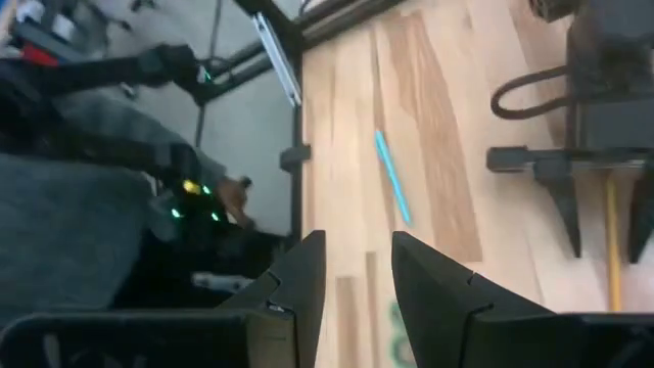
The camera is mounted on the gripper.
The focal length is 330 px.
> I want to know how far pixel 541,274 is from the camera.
Depth: 308 millimetres.
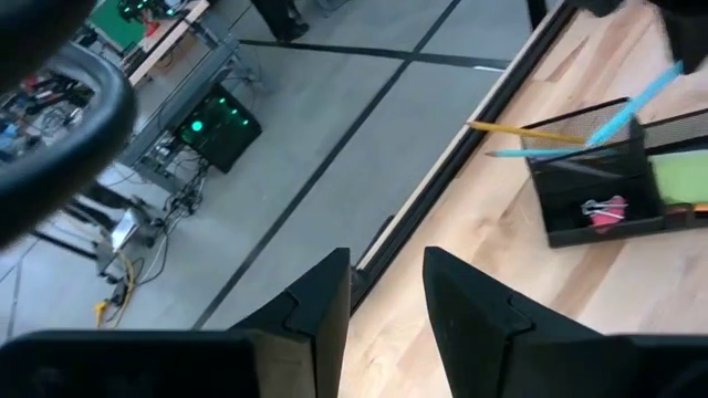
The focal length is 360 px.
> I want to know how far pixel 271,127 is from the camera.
Depth: 2727 millimetres.
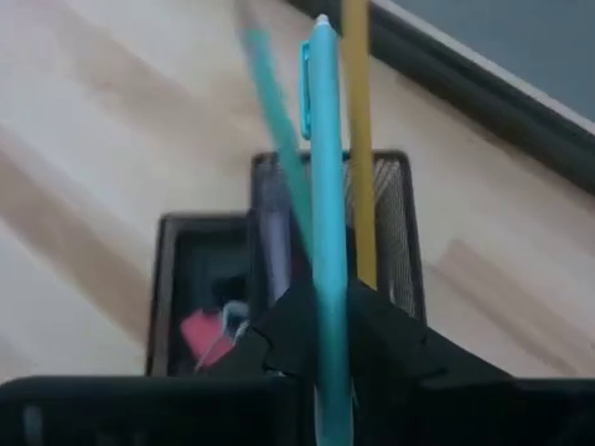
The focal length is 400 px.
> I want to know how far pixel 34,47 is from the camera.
Depth: 268 millimetres.
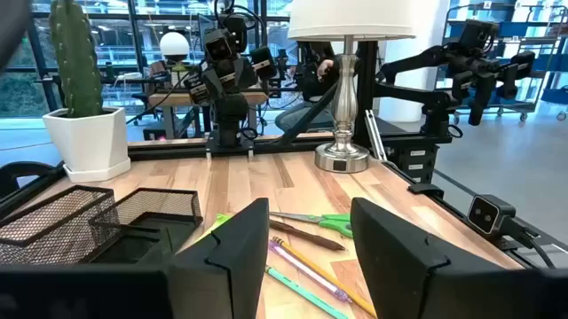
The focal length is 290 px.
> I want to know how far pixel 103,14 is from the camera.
Depth: 3677 millimetres.
